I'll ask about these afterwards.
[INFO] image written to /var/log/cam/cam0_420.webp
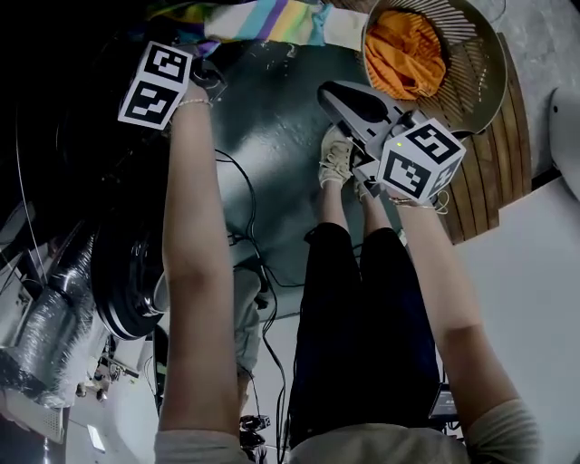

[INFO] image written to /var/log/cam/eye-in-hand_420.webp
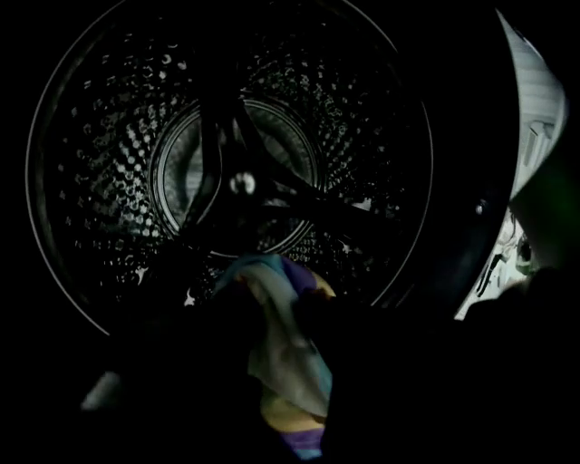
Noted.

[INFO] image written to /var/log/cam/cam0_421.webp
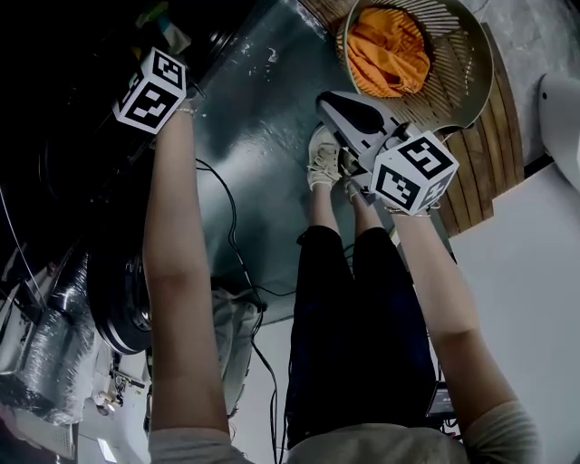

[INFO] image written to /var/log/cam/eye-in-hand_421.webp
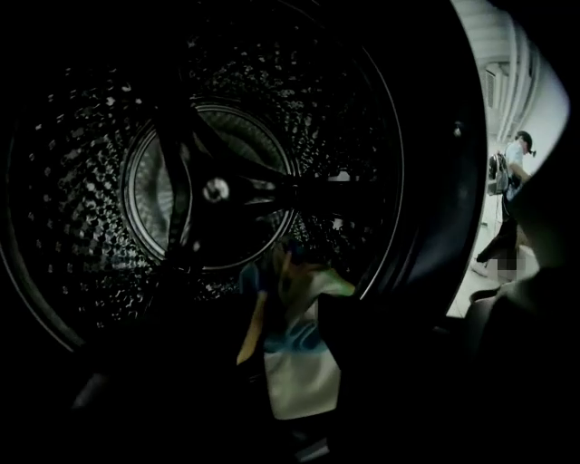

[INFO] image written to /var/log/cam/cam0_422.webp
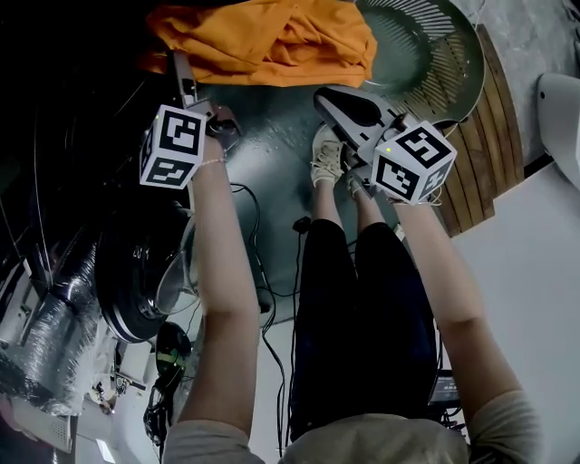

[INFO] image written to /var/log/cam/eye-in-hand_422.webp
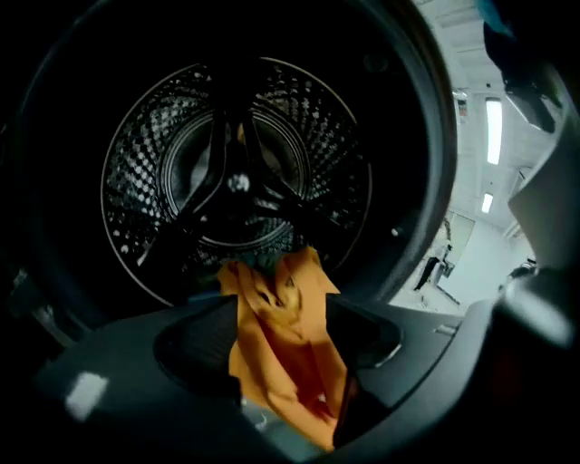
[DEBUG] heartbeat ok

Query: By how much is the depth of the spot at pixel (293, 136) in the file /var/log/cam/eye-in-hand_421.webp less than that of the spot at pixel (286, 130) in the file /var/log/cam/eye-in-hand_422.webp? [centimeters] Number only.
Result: 7.0
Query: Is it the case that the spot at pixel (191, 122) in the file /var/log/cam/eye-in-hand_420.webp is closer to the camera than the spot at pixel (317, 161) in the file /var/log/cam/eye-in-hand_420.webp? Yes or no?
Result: Yes.
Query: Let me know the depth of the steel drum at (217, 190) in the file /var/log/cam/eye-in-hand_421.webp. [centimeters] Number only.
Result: 36.4
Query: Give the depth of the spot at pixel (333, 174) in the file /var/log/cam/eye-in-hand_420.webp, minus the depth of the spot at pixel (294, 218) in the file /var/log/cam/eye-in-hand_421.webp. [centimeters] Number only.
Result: -8.7
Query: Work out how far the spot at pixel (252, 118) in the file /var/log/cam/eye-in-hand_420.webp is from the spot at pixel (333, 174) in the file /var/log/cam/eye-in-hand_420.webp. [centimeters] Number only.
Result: 28.5
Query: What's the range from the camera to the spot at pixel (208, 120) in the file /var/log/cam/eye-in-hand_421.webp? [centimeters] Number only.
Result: 28.7
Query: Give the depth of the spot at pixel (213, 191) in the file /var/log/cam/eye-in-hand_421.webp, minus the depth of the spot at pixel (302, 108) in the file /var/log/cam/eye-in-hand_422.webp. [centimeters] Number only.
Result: 7.4
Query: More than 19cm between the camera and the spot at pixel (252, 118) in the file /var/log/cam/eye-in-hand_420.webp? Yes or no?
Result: Yes.
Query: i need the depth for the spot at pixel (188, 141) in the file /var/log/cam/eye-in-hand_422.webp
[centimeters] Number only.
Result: 31.8
